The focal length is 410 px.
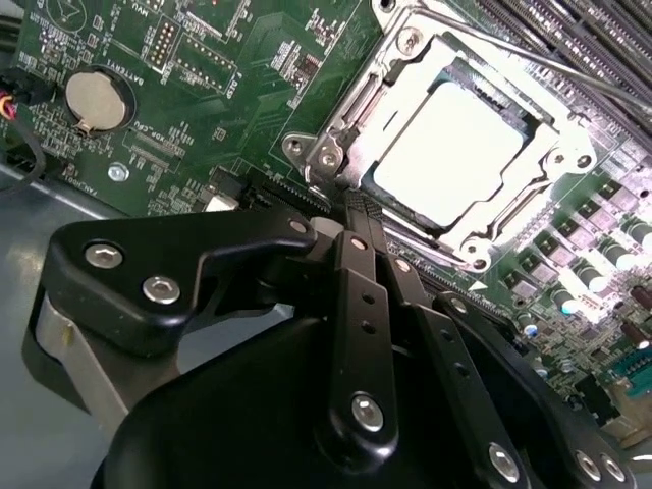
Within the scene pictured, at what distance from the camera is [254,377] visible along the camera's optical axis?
0.069 m

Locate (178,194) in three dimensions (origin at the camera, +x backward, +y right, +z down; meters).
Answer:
(-0.161, -0.058, -0.019)

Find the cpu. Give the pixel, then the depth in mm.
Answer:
[453, 153], 143 mm

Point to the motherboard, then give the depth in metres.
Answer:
[225,92], 0.141 metres

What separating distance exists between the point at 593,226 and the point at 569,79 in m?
0.060

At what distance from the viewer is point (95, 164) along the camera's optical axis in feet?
0.509

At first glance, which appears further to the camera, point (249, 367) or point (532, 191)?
point (532, 191)

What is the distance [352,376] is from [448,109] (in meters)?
0.102

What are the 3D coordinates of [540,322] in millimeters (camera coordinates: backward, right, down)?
(-191, 103, 38)

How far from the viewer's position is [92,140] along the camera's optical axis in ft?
0.486

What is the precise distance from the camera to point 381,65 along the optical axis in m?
0.131

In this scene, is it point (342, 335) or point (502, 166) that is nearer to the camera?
point (342, 335)

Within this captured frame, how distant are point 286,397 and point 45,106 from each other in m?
0.143

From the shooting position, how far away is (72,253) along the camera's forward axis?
0.228 feet

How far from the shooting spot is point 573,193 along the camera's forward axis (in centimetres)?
15.9

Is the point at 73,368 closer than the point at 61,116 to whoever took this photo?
Yes

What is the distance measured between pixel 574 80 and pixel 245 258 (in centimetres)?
12.6

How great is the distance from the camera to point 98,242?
0.246 feet

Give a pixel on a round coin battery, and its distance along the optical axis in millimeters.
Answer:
(95, 102), 138 millimeters

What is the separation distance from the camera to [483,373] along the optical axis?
98mm
